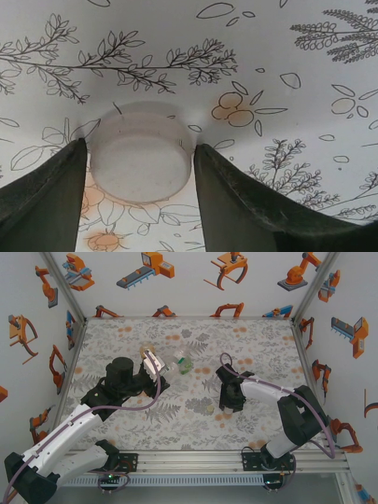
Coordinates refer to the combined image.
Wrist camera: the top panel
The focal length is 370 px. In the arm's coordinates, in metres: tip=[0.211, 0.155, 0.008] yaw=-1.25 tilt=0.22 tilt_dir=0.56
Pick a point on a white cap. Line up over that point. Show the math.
White cap: pixel (142, 160)
Where the gripper would land: (139, 149)
Offset right in the picture: about 0.002 m
Offset up in the picture: about 0.003 m
Picture right, in the arm's axes = (cos(yaw), sin(yaw)) = (cos(-1.25), sin(-1.25)) = (0.315, -0.949)
Picture up, in the arm's axes = (-sin(yaw), cos(yaw)) = (0.949, 0.315)
Move = offset right * picture right + offset up * picture up = 0.002 * (0.315, -0.949) + 0.003 * (0.949, 0.315) = (0.003, -0.001) m
Target = tip + move = (0.211, 0.155) + (0.003, -0.001) = (0.214, 0.154) m
Distance to move = sqrt(0.003^2 + (-0.001)^2) = 0.003 m
Lined up before the move (within 0.02 m)? 0.003 < 0.02, so yes
